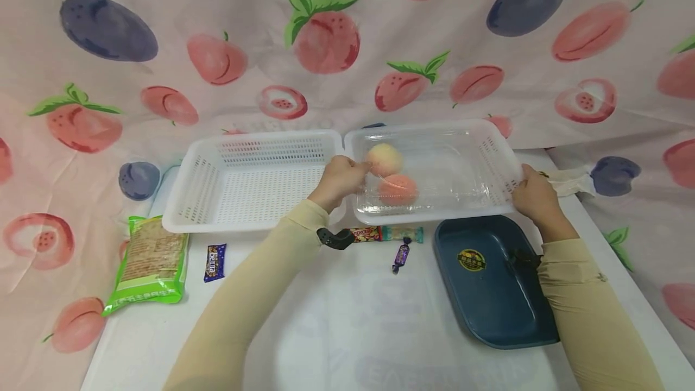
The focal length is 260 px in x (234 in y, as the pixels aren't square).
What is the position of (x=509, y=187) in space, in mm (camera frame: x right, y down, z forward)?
(337, -22, 538)

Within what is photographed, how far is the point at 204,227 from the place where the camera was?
0.552 meters

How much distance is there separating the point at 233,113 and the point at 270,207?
0.243 meters

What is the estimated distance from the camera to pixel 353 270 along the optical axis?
0.526 metres

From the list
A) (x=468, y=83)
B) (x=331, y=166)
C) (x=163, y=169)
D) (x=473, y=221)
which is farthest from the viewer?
(x=163, y=169)

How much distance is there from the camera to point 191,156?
0.585 m

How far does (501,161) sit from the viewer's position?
56.8 centimetres

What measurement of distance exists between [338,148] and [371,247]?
249mm

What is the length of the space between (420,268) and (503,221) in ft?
0.697

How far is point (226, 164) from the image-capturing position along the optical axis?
0.660 meters

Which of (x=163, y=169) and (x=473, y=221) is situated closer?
(x=473, y=221)

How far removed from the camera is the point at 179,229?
508 mm

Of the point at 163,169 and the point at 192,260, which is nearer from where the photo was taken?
the point at 192,260

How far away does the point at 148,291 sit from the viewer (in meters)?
0.493

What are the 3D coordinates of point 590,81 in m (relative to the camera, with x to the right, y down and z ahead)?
(0.456, -0.238, 0.486)

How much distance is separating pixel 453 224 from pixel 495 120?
29.0 cm

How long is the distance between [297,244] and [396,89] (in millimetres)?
362

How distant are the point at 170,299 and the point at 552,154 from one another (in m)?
0.933

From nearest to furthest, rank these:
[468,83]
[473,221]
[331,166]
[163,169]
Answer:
1. [331,166]
2. [468,83]
3. [473,221]
4. [163,169]

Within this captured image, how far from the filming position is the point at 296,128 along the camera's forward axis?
603 millimetres

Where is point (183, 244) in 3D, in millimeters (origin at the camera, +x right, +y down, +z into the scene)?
(-345, 114, 554)

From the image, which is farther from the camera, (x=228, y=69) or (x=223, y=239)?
(x=223, y=239)

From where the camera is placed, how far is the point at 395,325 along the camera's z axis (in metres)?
0.466
